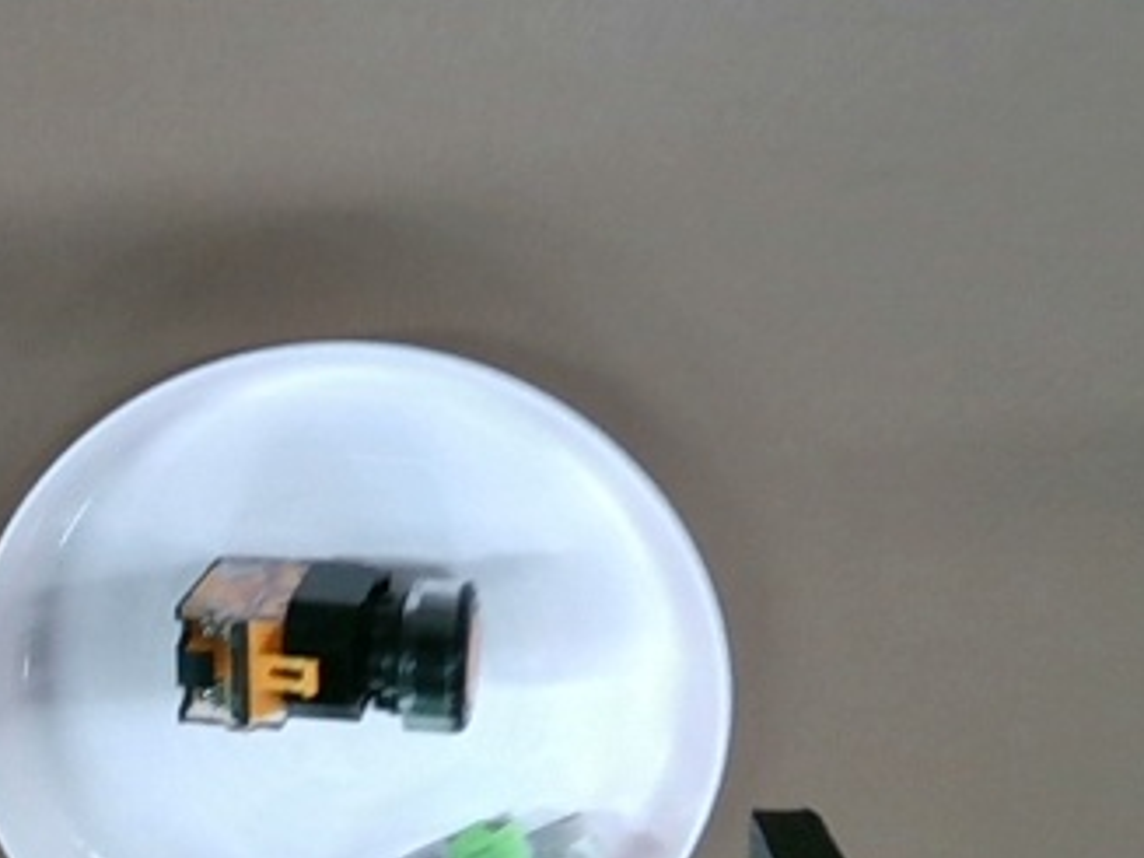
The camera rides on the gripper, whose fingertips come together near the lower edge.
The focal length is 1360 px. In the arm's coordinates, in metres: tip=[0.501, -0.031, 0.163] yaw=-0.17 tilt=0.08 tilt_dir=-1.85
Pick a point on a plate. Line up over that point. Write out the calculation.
Plate: pixel (187, 849)
Spot straight below the gripper: (391, 458)
Offset right in the image ≈ -0.054 m
Offset up in the image ≈ -0.103 m
Image right, in the arm's axes = (cos(yaw), sin(yaw)) = (cos(-0.17), sin(-0.17)) = (0.986, -0.169)
Image up, in the arm's axes = (-sin(yaw), cos(yaw)) = (0.169, 0.986)
Move = offset right × image right + offset up × image up = -0.054 × (0.986, -0.169) + (-0.103) × (0.169, 0.986) = (-0.071, -0.092) m
New position = tip + move = (0.501, -0.031) + (-0.071, -0.092) = (0.430, -0.123) m
Length of the move = √((-0.071)² + (-0.092)²) = 0.116 m
Lined up already (within 0.02 m)? 0.116 ≥ 0.02, so no
